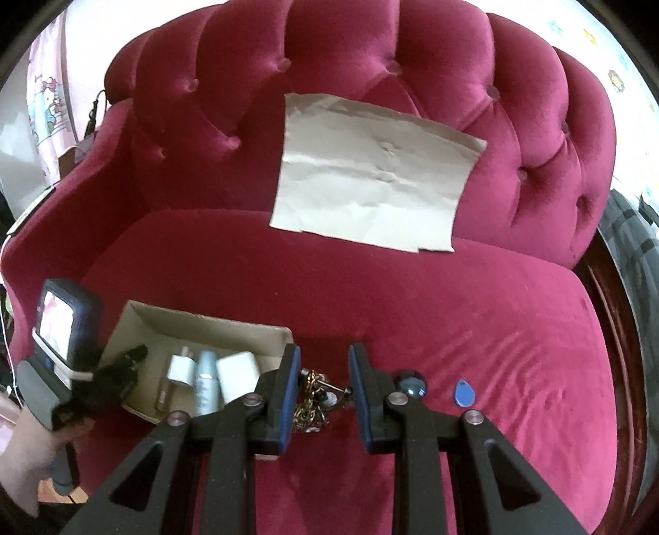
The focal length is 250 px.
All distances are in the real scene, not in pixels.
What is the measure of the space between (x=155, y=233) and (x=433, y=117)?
0.551 m

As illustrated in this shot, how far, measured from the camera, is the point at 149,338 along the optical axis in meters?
0.275

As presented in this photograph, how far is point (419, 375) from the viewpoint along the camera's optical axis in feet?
0.745

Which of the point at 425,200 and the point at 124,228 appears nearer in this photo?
the point at 425,200

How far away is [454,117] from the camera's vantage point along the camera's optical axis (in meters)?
0.299

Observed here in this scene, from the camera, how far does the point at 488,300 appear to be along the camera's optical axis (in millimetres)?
324

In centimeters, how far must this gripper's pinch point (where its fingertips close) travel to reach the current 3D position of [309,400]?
2.7

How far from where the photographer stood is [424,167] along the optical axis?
0.353 meters

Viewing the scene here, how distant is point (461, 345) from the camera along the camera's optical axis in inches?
11.10

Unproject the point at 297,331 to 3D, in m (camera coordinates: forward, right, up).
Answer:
(0.299, -0.035, -0.057)

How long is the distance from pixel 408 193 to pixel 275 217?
22.7 centimetres

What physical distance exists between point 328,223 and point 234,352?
0.248m

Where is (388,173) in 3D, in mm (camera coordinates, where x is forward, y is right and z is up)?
(374, 99, 177)

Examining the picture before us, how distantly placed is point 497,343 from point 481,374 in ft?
0.185

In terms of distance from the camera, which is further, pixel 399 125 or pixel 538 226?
pixel 538 226

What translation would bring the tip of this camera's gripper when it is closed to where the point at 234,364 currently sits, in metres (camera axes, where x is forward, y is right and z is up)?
(0.108, -0.095, -0.046)

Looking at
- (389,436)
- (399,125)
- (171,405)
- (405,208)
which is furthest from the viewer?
(405,208)

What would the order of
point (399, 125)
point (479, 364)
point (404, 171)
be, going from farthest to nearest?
point (404, 171)
point (399, 125)
point (479, 364)

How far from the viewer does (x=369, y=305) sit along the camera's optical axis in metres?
0.322

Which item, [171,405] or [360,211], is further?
[360,211]

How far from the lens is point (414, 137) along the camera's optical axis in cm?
31.1

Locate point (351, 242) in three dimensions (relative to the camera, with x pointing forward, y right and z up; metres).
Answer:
(0.395, 0.039, 0.065)

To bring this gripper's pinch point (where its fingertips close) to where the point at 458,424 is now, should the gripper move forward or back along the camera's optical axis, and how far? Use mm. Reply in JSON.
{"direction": "back", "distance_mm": 63}

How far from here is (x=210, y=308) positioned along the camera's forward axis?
0.314m

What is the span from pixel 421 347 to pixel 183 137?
0.555m

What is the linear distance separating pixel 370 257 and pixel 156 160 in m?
0.502

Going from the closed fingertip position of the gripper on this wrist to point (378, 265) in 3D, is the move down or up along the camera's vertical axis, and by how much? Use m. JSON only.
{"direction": "up", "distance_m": 0.063}
